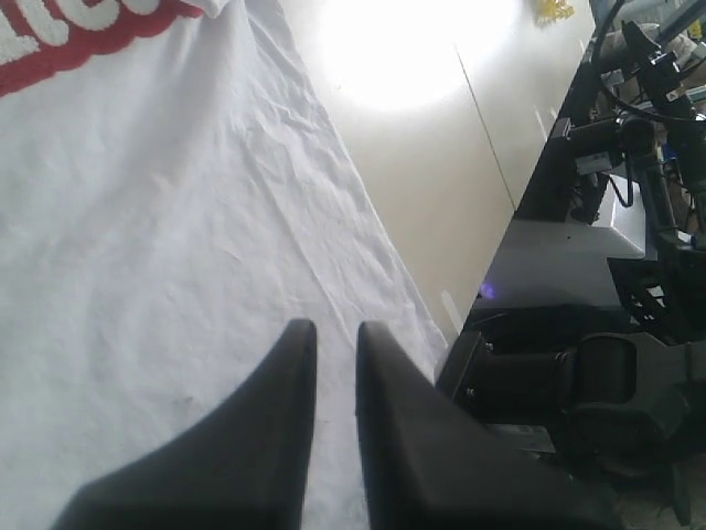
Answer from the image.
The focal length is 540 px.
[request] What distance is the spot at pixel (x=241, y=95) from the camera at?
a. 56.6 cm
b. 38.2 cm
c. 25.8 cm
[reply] b
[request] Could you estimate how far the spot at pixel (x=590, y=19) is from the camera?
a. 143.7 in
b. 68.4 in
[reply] b
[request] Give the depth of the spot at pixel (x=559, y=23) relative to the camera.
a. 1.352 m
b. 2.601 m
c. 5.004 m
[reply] a
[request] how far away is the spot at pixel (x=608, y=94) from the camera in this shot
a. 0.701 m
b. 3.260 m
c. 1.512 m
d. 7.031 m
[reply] c
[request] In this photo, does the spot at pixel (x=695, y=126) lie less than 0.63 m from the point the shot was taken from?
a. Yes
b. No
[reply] b
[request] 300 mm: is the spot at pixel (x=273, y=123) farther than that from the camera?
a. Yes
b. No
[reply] a
